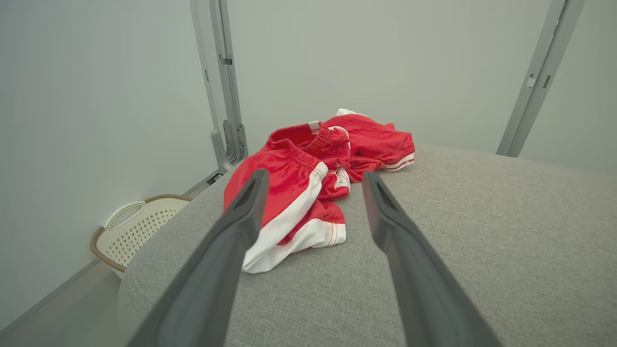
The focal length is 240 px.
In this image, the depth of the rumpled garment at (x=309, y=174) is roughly 11.4 inches.
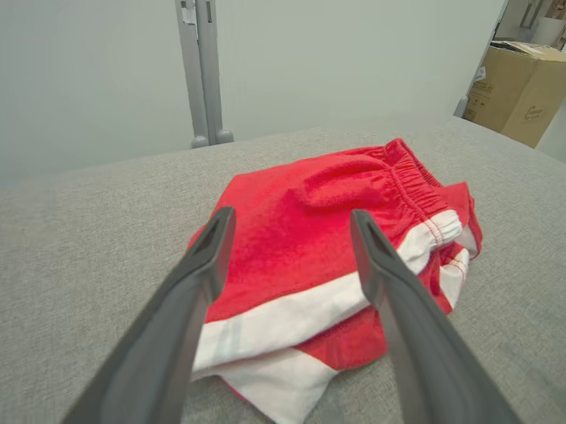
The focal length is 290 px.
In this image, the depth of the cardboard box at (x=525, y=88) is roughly 35.1 inches.
